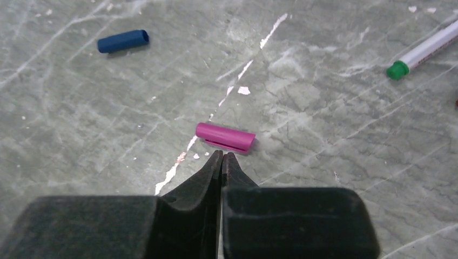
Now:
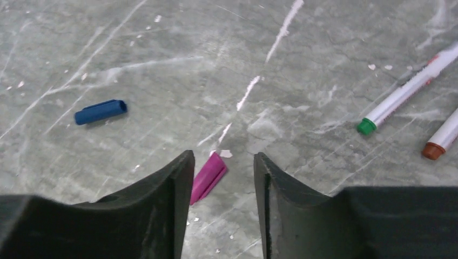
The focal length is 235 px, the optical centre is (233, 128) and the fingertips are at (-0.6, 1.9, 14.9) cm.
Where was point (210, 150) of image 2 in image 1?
[228, 86]
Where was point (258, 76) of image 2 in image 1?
[286, 14]
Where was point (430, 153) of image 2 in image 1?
out of view
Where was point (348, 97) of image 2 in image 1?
[380, 40]
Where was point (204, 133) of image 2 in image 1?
[224, 69]
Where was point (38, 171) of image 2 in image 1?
[59, 96]
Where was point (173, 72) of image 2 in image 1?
[198, 6]
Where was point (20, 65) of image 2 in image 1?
out of view
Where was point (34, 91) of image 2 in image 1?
[61, 19]
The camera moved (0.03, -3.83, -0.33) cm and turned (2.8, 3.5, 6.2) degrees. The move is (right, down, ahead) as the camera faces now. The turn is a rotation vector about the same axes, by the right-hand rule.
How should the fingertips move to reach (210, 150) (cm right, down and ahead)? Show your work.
In image 1: (228, 86)
Lens distortion: small
Without the rotation = (228, 86) rotated by (-2.8, -3.5, -6.2) degrees = (210, 99)
Disparity in y = 99 - 150 = -51 px
Pixels from centre = 99 - 128 = -29 px
Depth = (focal length · move down - pixels from centre · move ahead) / disparity = (235 · (-3.83) - (-29) · (-0.33)) / (-51) = (-900.05 - 9.57) / (-51) = -909.62 / (-51) = 17.8 cm
Right of the camera = (x - centre x) · depth / focal length = (210 - 233) · 17.8 / 235 = -1.7 cm
Down from the camera = (y - centre y) · depth / focal length = (150 - 128) · 17.8 / 235 = 1.7 cm
From the fingertips = (right, down, depth) - fingertips = (-1.7, 1.7, 17.8) - (-0.6, 1.9, 14.9) = (-1.1, -0.2, 2.9) cm
Between the fingers? no
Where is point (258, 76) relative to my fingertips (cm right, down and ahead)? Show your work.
In image 1: (286, 14)
Lens distortion: small
Without the rotation = (286, 14) rotated by (-2.8, -3.5, -6.2) degrees = (259, 25)
Disparity in y = 25 - 76 = -51 px
Pixels from centre = 25 - 128 = -103 px
Depth = (focal length · move down - pixels from centre · move ahead) / disparity = (235 · (-3.83) - (-103) · (-0.33)) / (-51) = (-900.05 - 33.99) / (-51) = -934.04 / (-51) = 18.3 cm
Right of the camera = (x - centre x) · depth / focal length = (258 - 233) · 18.3 / 235 = 1.9 cm
Down from the camera = (y - centre y) · depth / focal length = (76 - 128) · 18.3 / 235 = -4.0 cm
From the fingertips = (right, down, depth) - fingertips = (1.9, -4.0, 18.3) - (-0.6, 1.9, 14.9) = (2.5, -5.9, 3.4) cm
Between the fingers? no
